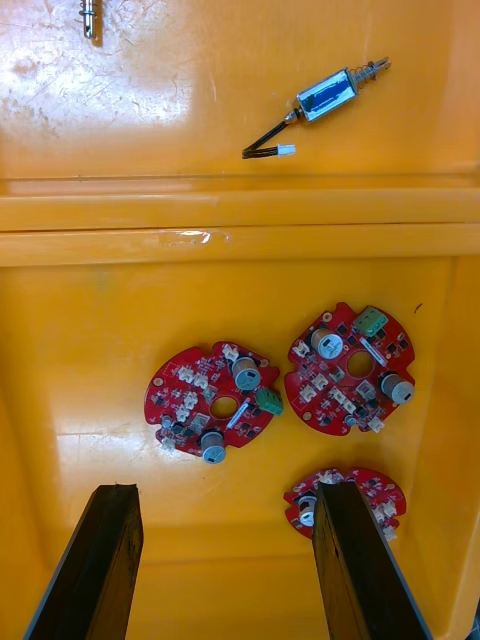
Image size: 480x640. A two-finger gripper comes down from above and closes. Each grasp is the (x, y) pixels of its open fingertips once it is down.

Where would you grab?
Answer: [[261, 128], [262, 179]]

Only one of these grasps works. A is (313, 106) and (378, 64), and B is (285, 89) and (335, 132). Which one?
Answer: B

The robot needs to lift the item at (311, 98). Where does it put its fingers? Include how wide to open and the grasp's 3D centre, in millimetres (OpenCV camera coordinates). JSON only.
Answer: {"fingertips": [[301, 68], [328, 136]], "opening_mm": 37, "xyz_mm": [46, -113, 212]}

